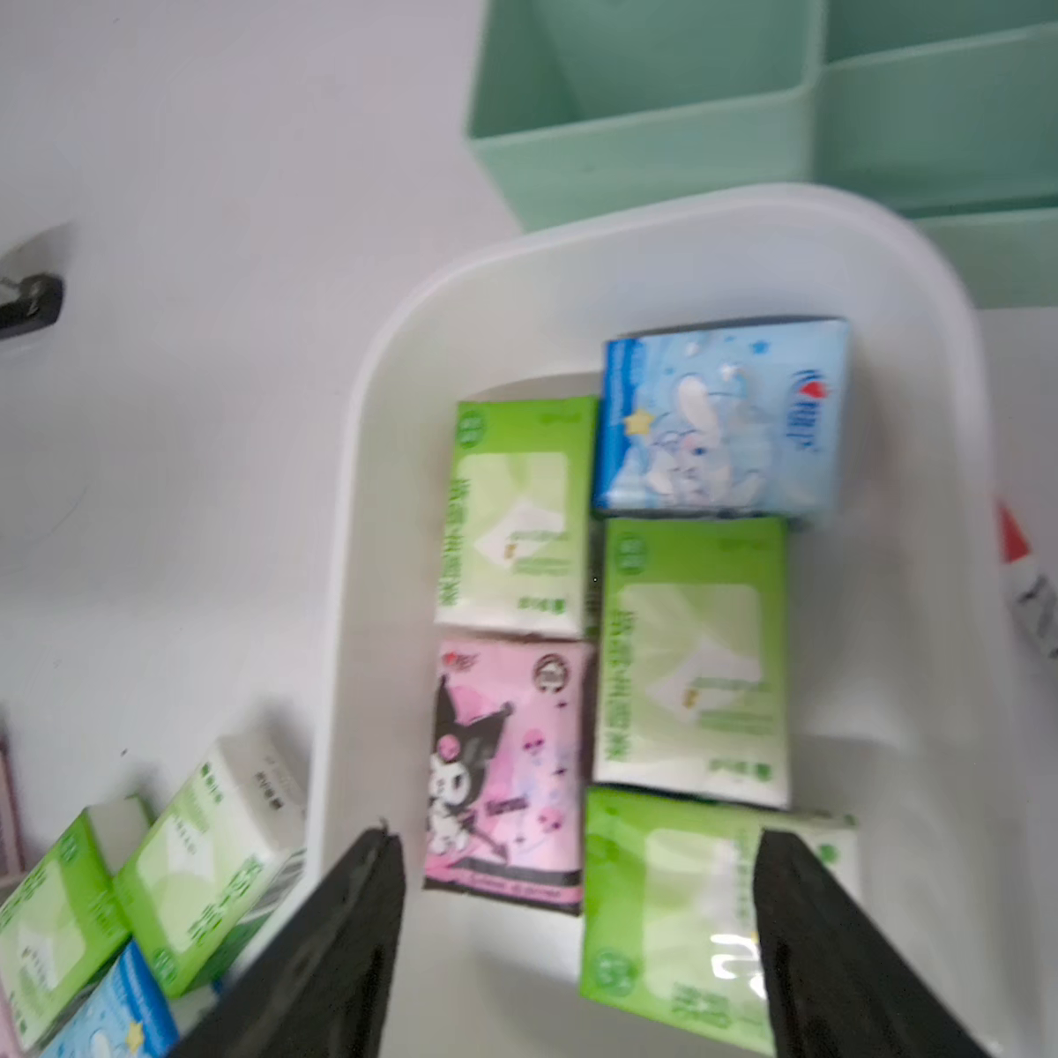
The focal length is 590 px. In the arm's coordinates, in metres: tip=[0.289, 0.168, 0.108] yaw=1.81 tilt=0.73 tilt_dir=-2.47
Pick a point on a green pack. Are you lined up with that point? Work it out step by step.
Green pack: pixel (693, 733)
Spot straight below the gripper: (656, 775)
Error right in the picture ~ 0.011 m
Error up in the picture ~ 0.011 m
Picture right, in the arm's axes = (cos(yaw), sin(yaw)) = (cos(1.81), sin(1.81)) = (-0.237, 0.972)
Picture up, in the arm's axes = (-sin(yaw), cos(yaw)) = (-0.972, -0.237)
Move = error right * picture right + error up * picture up = 0.011 * (-0.237, 0.972) + 0.011 * (-0.972, -0.237) = (-0.013, 0.008) m
New position = tip + move = (0.289, 0.168) + (-0.013, 0.008) = (0.276, 0.176) m
Distance to move = sqrt((-0.013)**2 + 0.008**2) = 0.015 m
Lined up (within 0.02 m)? 0.015 < 0.02, so yes
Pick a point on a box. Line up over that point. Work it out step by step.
Box: pixel (58, 927)
Spot straight below the gripper: (656, 775)
Error right in the picture ~ -0.236 m
Error up in the picture ~ -0.070 m
Picture right, in the arm's axes = (cos(yaw), sin(yaw)) = (cos(1.81), sin(1.81)) = (-0.237, 0.972)
Picture up, in the arm's axes = (-sin(yaw), cos(yaw)) = (-0.972, -0.237)
Move = error right * picture right + error up * picture up = -0.236 * (-0.237, 0.972) + (-0.070) * (-0.972, -0.237) = (0.124, -0.213) m
New position = tip + move = (0.289, 0.168) + (0.124, -0.213) = (0.413, -0.045) m
Distance to move = sqrt(0.124**2 + (-0.213)**2) = 0.246 m
Lined up before moving (within 0.02 m)? 0.246 >= 0.02, so no
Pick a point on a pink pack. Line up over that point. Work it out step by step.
Pink pack: pixel (504, 850)
Spot straight below the gripper: (656, 775)
Error right in the picture ~ -0.046 m
Error up in the picture ~ -0.023 m
Picture right, in the arm's axes = (cos(yaw), sin(yaw)) = (cos(1.81), sin(1.81)) = (-0.237, 0.972)
Picture up, in the arm's axes = (-sin(yaw), cos(yaw)) = (-0.972, -0.237)
Move = error right * picture right + error up * picture up = -0.046 * (-0.237, 0.972) + (-0.023) * (-0.972, -0.237) = (0.033, -0.039) m
New position = tip + move = (0.289, 0.168) + (0.033, -0.039) = (0.322, 0.129) m
Distance to move = sqrt(0.033**2 + (-0.039)**2) = 0.051 m
Lined up before moving (within 0.02 m)? 0.051 >= 0.02, so no
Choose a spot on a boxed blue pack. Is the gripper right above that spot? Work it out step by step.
Boxed blue pack: pixel (722, 402)
Spot straight below the gripper: (656, 775)
Error right in the picture ~ 0.022 m
Error up in the picture ~ 0.097 m
Picture right, in the arm's axes = (cos(yaw), sin(yaw)) = (cos(1.81), sin(1.81)) = (-0.237, 0.972)
Picture up, in the arm's axes = (-sin(yaw), cos(yaw)) = (-0.972, -0.237)
Move = error right * picture right + error up * picture up = 0.022 * (-0.237, 0.972) + 0.097 * (-0.972, -0.237) = (-0.099, -0.002) m
New position = tip + move = (0.289, 0.168) + (-0.099, -0.002) = (0.190, 0.166) m
Distance to move = sqrt((-0.099)**2 + (-0.002)**2) = 0.099 m
Lined up (within 0.02 m)? 0.099 >= 0.02, so no
